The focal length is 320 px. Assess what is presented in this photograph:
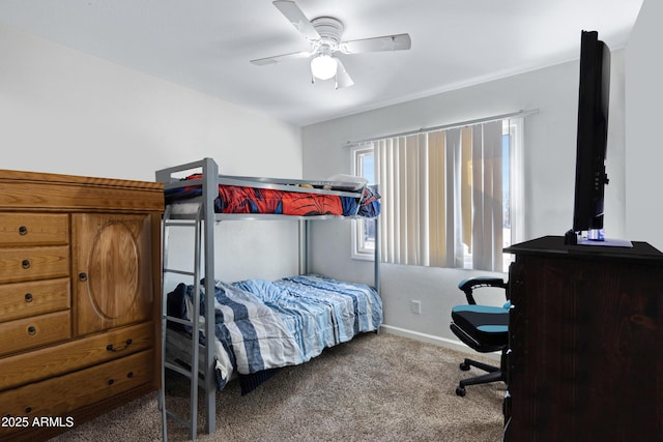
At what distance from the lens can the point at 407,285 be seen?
3.15 m

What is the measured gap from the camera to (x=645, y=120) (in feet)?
5.73

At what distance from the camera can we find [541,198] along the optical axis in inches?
96.3

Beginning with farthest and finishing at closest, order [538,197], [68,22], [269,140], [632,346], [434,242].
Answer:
[269,140] > [434,242] > [538,197] > [68,22] > [632,346]

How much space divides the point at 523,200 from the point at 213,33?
8.17ft

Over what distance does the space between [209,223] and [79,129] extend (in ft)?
4.07

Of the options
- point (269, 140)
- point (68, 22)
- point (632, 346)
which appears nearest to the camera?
point (632, 346)

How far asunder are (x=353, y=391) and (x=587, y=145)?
1947mm

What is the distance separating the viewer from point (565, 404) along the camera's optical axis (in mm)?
846

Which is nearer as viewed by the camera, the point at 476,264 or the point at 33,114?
the point at 33,114

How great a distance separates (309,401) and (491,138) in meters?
2.39

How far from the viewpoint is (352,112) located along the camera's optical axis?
11.2 ft

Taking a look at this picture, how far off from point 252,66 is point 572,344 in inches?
97.5

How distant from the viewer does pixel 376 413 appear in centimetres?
194

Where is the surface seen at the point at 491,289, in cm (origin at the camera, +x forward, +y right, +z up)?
(266, 133, -57)

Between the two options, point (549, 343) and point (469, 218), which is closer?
point (549, 343)

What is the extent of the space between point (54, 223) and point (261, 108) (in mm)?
2302

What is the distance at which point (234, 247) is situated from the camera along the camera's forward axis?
10.2 ft

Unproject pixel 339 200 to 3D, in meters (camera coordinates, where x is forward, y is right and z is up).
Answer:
(2.66, 0.06, 0.17)

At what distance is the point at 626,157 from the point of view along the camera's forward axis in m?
2.12

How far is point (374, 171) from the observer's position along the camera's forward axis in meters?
3.28

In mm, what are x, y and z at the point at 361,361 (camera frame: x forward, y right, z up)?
(2629, 243, -1158)
